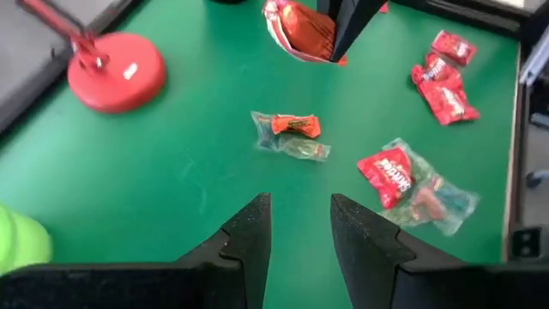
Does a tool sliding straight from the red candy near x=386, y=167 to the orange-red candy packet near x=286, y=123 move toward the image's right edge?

no

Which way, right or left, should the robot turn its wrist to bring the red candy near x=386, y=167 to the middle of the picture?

right

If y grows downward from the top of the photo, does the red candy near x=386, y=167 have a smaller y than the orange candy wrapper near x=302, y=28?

no

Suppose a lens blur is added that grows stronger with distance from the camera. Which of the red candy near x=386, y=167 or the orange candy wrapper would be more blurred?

the red candy

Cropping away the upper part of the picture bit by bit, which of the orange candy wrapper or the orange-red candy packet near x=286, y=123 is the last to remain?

the orange-red candy packet

